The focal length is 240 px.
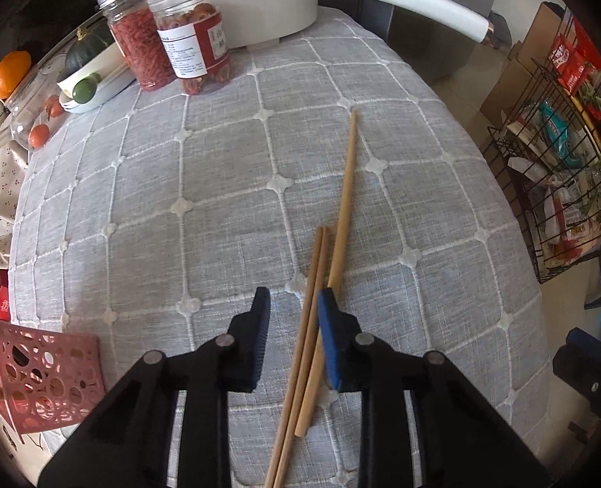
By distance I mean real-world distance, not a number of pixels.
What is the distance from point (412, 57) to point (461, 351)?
58.2 cm

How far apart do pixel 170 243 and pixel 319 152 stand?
125 mm

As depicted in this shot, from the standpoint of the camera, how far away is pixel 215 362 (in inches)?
2.40

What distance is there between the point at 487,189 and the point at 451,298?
4.20 inches

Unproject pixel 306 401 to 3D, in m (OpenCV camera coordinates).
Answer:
(0.004, 0.090, 0.115)

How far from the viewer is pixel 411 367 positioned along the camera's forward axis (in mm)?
63

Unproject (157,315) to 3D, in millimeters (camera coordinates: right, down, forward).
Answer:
(-94, 49, 133)

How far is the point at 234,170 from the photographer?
16.2 centimetres

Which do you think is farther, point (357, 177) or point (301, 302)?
point (357, 177)

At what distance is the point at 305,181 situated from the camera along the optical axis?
15.9cm

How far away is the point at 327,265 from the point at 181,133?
0.541 ft

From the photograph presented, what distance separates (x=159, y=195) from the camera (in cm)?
15.7

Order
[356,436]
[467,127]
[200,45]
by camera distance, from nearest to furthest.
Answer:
[356,436], [200,45], [467,127]

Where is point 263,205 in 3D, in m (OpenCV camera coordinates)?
(-0.024, -0.025, 0.154)

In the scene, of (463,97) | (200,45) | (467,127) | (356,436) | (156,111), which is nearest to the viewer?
(356,436)

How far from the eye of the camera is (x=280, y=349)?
0.129 metres

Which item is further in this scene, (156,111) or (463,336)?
(156,111)

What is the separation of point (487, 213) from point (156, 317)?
0.857ft

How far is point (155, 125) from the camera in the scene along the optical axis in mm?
178

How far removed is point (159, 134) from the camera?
0.175 m

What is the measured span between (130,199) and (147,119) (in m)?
0.094

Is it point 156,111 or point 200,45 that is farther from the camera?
point 156,111

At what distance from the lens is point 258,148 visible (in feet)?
0.550
